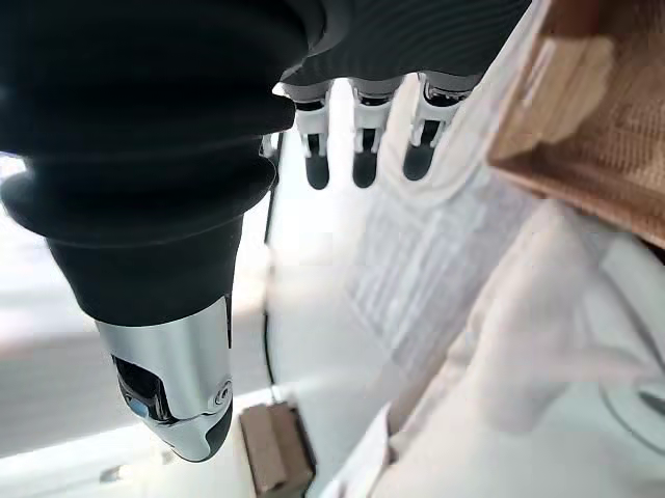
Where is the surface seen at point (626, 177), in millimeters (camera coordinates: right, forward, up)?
(410, 434, 112)

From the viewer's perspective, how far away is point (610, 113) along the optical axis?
0.45m

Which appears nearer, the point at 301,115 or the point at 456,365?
the point at 301,115

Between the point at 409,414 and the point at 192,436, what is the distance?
0.75 m

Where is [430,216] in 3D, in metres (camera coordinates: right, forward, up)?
(0.321, 0.933, 0.131)

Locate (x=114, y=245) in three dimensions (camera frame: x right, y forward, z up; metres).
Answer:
(-0.029, 0.047, 0.002)

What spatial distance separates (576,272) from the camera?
0.38m

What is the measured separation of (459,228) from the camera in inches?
33.34

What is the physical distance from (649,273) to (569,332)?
0.11m

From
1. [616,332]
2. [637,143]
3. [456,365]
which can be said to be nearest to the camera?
[616,332]

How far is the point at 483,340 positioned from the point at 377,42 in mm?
434

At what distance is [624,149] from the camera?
1.427 feet

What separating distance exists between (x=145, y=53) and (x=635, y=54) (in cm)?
61.6

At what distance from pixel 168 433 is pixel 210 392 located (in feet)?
0.04

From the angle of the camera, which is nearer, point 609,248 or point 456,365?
point 609,248

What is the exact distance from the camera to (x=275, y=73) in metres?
0.06

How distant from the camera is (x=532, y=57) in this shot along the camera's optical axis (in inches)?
17.17

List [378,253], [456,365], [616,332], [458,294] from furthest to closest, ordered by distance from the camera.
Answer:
[378,253], [458,294], [456,365], [616,332]

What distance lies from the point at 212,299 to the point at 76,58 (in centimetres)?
4.0

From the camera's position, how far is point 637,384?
1.007 ft

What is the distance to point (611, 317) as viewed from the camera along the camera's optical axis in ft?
1.12

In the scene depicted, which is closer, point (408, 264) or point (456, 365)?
point (456, 365)

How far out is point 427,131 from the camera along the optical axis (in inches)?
6.45
